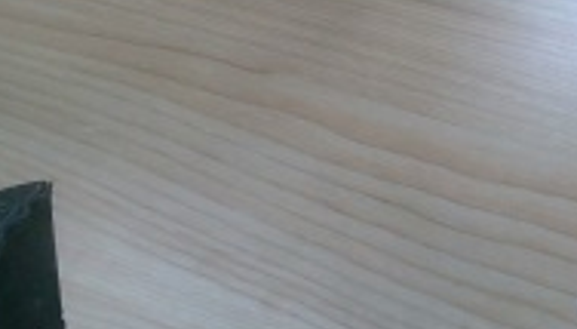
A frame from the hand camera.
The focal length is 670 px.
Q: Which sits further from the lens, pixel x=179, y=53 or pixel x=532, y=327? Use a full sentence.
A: Seen from the camera, of pixel x=532, y=327 and pixel x=179, y=53 the further one is pixel x=179, y=53.
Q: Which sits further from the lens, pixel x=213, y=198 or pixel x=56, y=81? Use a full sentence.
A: Seen from the camera, of pixel x=56, y=81 and pixel x=213, y=198 the further one is pixel x=56, y=81.
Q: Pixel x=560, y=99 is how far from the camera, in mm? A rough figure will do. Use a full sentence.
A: Pixel x=560, y=99 appears at a camera distance of 235 millimeters.
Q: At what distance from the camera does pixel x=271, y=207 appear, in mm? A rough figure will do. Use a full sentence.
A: The estimated depth of pixel x=271, y=207 from the camera is 208 millimeters.
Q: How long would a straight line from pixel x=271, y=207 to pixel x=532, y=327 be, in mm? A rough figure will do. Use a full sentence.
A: Measured point to point, pixel x=271, y=207 and pixel x=532, y=327 are 82 millimeters apart.
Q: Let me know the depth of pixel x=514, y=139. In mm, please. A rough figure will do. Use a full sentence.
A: Pixel x=514, y=139 appears at a camera distance of 224 millimeters.
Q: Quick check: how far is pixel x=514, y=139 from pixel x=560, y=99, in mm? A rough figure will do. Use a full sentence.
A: The distance of pixel x=514, y=139 from pixel x=560, y=99 is about 26 millimeters.
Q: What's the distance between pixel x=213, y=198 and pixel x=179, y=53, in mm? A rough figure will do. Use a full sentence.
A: A straight line from pixel x=213, y=198 to pixel x=179, y=53 would be 68 millimeters long.
